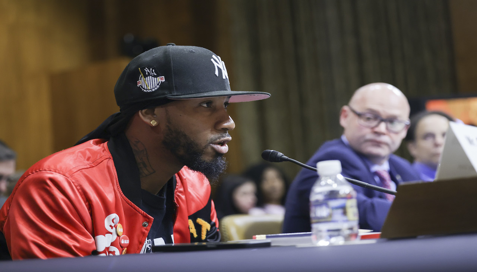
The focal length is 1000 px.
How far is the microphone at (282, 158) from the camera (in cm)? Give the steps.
Edge pixels: (261, 153), (395, 191)
True size across the line of sight ≈ 33.9 cm
Size in the image = sqrt((395 - 261)^2 + (191 - 153)^2) = 139 px
Distance = focal length * true size / size in the image = 1000 * 33.9 / 139 = 243.9 cm
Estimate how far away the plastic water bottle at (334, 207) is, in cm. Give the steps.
Edge pixels: (329, 160), (336, 244)
True size across the line of sight ≈ 15.1 cm
Size in the image = sqrt((336 - 329)^2 + (244 - 160)^2) = 84 px
Distance = focal length * true size / size in the image = 1000 * 15.1 / 84 = 179.8 cm
